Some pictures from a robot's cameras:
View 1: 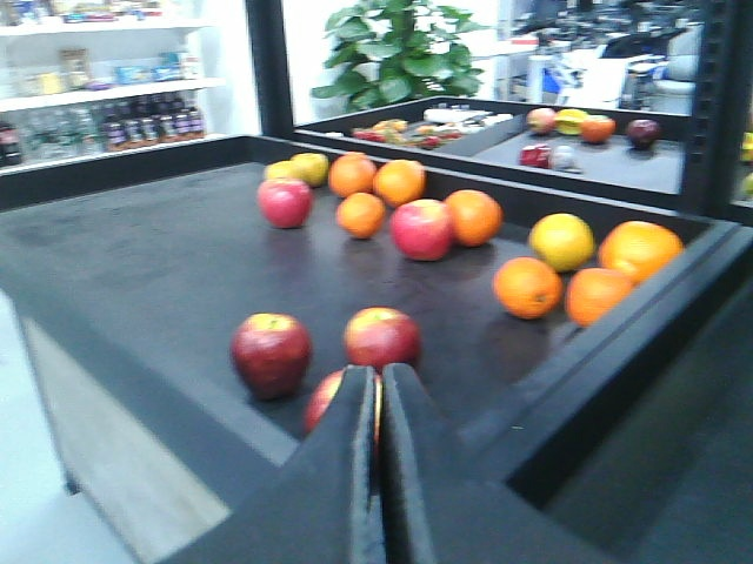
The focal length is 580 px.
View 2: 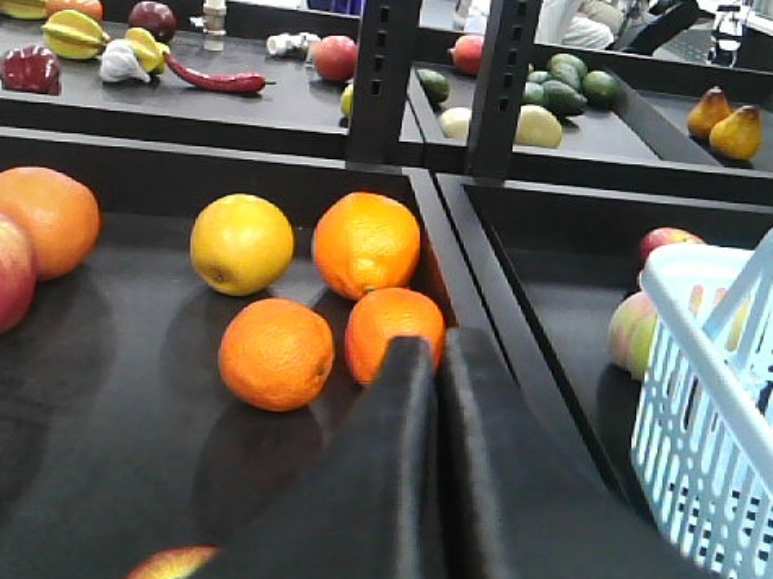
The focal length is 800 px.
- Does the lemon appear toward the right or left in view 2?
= left
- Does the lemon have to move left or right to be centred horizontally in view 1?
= left
